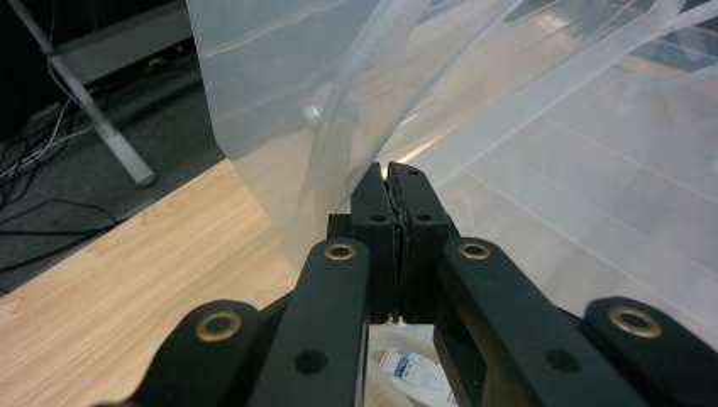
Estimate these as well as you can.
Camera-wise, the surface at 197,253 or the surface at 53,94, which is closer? the surface at 197,253
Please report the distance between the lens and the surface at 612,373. approx. 48 millimetres
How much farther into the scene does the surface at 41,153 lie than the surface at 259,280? approx. 1215 millimetres
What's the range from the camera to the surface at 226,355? approx. 54 millimetres
